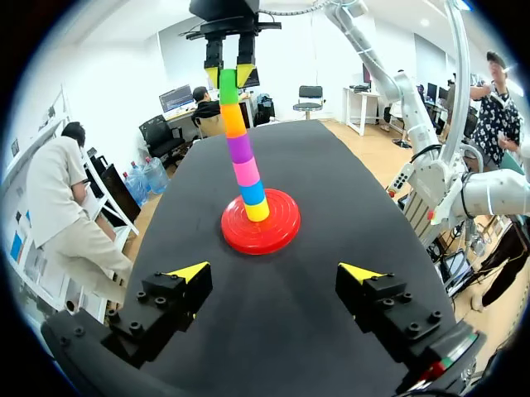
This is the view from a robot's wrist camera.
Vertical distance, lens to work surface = 11.3 inches
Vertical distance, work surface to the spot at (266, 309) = 0.0 inches
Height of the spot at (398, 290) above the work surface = 8.3 inches
